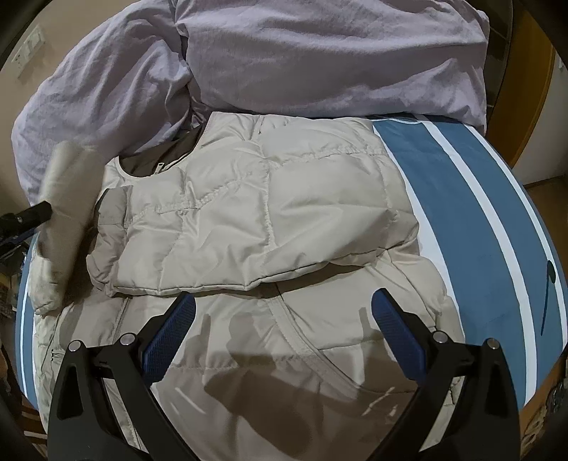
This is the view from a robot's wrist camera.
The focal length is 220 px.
Query: am i right that point (x=402, y=344) is further from camera than the blue sheet @ (x=461, y=198)
Result: No.
Query: am i right that point (x=250, y=317) is further from camera than point (x=448, y=165)
Result: No.
Query: am i right that point (x=257, y=245) is further from camera than point (x=394, y=101)
Result: No.
Query: Let me know the depth of point (x=368, y=320). A rough figure will do.
Result: 5 inches.
Query: Find the depth of point (x=224, y=380). A rough figure will do.
Result: 4 inches.
Query: Q: distance between the blue sheet @ (x=461, y=198) and point (x=224, y=380)? A rough figure will do.
Result: 12 inches.
